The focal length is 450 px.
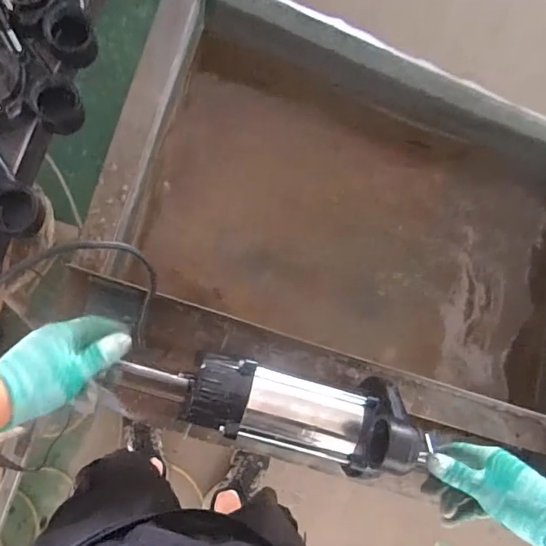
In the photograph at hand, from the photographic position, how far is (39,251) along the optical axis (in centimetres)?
94.5

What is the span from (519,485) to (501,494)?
0.066ft

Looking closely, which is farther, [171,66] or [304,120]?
[304,120]

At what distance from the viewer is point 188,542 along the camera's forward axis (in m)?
0.39

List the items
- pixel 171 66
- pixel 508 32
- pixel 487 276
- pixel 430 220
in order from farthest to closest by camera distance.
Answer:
pixel 508 32, pixel 430 220, pixel 487 276, pixel 171 66

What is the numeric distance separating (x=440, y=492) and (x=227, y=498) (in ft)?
2.53

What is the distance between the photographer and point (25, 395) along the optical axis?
1.222ft

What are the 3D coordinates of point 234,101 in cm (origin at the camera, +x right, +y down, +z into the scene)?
(-6.1, -26.0, 75.9)

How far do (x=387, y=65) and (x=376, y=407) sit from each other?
50.2 centimetres

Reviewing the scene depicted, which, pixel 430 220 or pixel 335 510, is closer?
pixel 430 220

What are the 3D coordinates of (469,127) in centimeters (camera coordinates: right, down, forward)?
(30.6, -21.8, 76.2)

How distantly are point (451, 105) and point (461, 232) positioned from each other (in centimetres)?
20.2

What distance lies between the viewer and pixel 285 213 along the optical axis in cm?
80.2

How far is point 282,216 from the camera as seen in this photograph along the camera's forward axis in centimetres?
80.1

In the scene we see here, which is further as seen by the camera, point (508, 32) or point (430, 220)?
point (508, 32)

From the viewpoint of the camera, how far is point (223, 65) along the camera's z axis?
741 millimetres

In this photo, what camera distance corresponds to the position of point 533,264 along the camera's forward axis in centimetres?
79.5

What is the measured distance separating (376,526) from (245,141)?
1142mm

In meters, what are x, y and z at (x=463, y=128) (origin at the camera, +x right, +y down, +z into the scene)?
(0.298, -0.218, 0.764)

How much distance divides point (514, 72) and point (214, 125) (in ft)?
4.68

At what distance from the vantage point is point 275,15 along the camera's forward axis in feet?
2.23

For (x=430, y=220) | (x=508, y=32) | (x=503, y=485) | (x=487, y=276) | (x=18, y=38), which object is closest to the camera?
(x=503, y=485)

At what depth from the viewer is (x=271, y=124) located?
779mm
